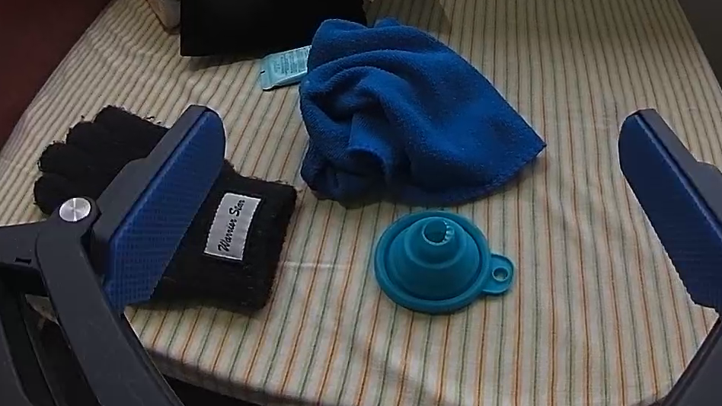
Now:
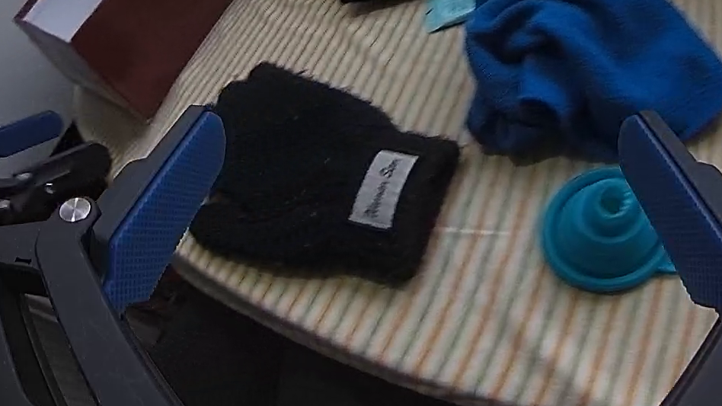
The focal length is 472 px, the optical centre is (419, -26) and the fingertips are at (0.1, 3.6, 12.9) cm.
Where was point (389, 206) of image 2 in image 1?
[240, 241]
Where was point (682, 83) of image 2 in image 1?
[490, 141]
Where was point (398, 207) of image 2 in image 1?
[248, 242]
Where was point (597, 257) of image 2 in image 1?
[427, 282]
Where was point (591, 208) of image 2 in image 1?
[418, 241]
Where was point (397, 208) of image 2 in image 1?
[247, 243]
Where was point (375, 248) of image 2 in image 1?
[230, 279]
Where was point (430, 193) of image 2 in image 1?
[275, 231]
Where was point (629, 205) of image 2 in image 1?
[450, 235]
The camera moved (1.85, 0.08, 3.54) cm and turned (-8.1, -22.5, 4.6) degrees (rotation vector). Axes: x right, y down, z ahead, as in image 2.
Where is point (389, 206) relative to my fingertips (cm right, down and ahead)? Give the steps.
In image 1: (240, 241)
Lens distortion: too large to triangulate
Estimated depth: about 20.0 cm
Right of the camera: about -1.4 cm
Down from the camera: about 10.8 cm
From the fingertips = (right, down, depth) - fingertips = (-1.4, 10.8, 20.0) - (0.1, 3.6, 12.9) = (-1.5, 7.2, 7.1) cm
Between the fingers? no
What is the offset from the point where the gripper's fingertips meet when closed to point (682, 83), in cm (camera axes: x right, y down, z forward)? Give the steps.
In image 1: (490, 141)
Lens distortion: too large to triangulate
Estimated depth: about 20.3 cm
Right of the camera: about 13.0 cm
Down from the camera: about 5.4 cm
From the fingertips = (right, down, depth) - fingertips = (13.0, 5.4, 20.3) - (0.1, 3.6, 12.9) = (12.9, 1.8, 7.4) cm
Between the fingers? no
